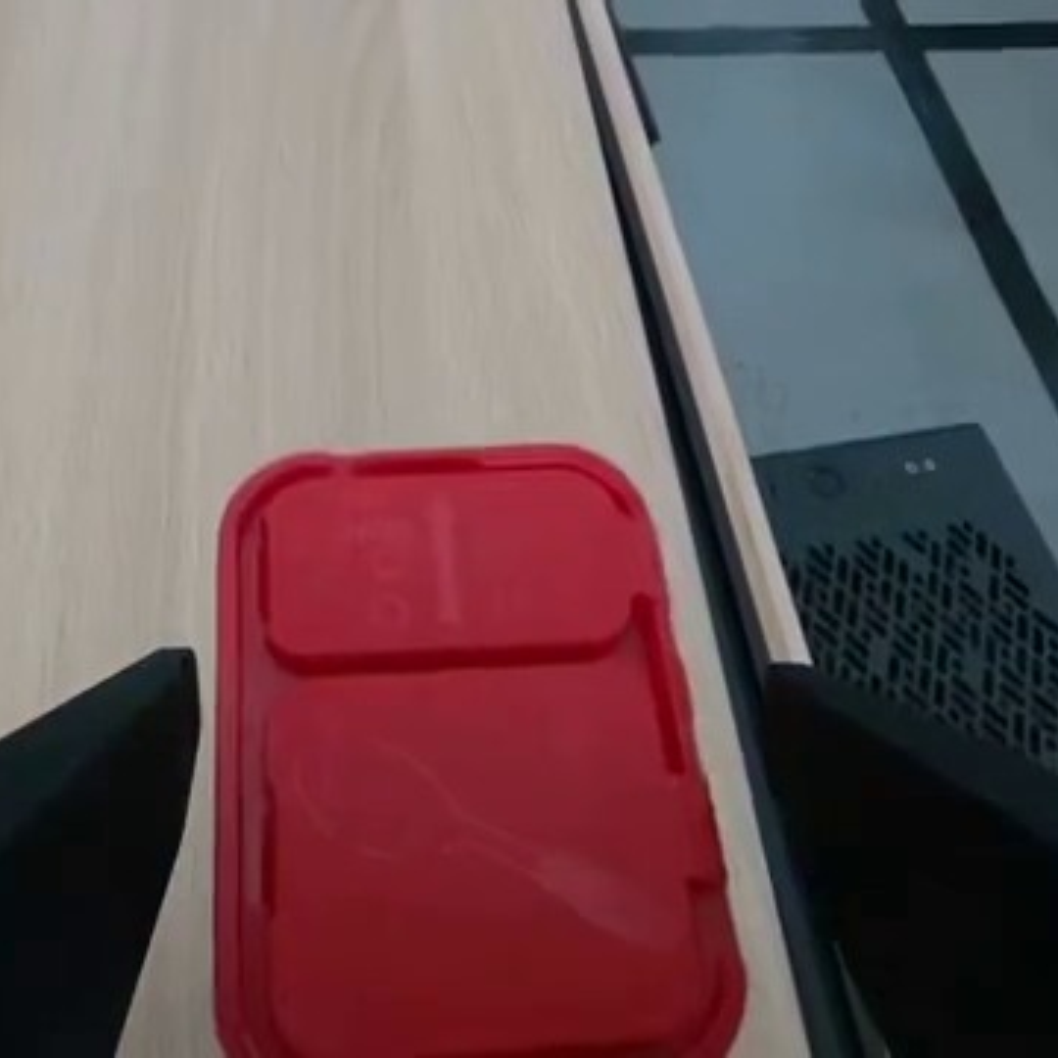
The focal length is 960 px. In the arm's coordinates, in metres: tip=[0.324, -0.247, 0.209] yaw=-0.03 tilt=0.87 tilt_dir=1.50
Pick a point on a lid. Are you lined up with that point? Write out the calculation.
Lid: at (471, 909)
Where the gripper would land, going straight down: (488, 698)
Error right in the picture ≈ -0.004 m
Error up in the picture ≈ -0.025 m
Picture right, in the arm's axes = (cos(yaw), sin(yaw)) = (cos(-0.03), sin(-0.03)) = (1.000, -0.030)
Picture up, in the arm's axes = (-sin(yaw), cos(yaw)) = (0.030, 1.000)
Move = error right × picture right + error up × picture up = -0.004 × (1.000, -0.030) + (-0.025) × (0.030, 1.000) = (-0.005, -0.025) m
Target = tip + move = (0.324, -0.247) + (-0.005, -0.025) = (0.319, -0.272) m
Length of the move = √((-0.005)² + (-0.025)²) = 0.025 m
Lined up (within 0.02 m)? 0.025 ≥ 0.02, so no
